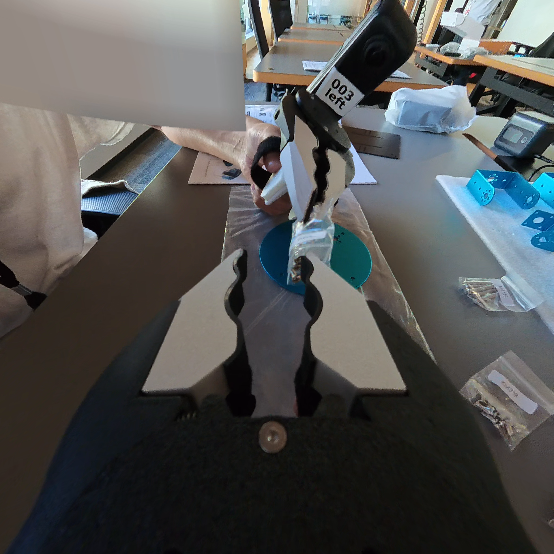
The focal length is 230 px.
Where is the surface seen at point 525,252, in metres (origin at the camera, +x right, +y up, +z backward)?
(0.279, 0.028, -0.262)

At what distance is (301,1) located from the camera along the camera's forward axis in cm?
499.3

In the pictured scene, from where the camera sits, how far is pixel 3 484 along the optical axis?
0.412 ft

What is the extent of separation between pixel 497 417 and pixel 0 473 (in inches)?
11.79

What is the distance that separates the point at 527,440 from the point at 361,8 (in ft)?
24.794

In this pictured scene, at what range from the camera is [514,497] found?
0.129 metres

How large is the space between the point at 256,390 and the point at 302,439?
0.397ft

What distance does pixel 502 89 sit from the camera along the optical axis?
144.9 centimetres

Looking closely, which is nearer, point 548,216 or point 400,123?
point 548,216

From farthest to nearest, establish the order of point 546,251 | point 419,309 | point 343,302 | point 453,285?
point 546,251
point 453,285
point 419,309
point 343,302

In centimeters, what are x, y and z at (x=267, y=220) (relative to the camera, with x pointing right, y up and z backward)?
(-1.2, 7.1, -29.0)

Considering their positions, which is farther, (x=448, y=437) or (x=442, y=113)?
(x=442, y=113)

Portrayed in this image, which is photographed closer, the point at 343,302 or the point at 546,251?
the point at 343,302

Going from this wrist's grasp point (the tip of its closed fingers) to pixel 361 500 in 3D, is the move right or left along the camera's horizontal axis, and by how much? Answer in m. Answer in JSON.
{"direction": "right", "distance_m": 0.016}

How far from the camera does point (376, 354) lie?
7.2cm

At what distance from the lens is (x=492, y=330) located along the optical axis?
19.8cm

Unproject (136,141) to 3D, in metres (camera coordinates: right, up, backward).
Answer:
(-1.374, 1.317, -2.265)

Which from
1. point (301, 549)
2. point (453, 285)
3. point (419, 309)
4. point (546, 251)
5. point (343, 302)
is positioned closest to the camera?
point (301, 549)

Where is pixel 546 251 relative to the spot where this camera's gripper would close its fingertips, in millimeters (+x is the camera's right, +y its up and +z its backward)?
(306, 14, -112)

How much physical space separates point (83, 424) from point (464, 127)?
0.712m

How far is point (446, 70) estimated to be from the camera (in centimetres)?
203.8

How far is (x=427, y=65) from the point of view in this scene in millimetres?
2372

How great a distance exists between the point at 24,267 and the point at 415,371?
16.07 inches

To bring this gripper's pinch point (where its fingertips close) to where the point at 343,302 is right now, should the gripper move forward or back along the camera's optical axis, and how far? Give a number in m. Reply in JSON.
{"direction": "back", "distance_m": 0.059}

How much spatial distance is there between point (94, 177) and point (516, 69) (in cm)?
284.3

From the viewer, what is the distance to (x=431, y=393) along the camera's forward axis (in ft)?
0.202

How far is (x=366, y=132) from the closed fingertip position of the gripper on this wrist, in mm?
506
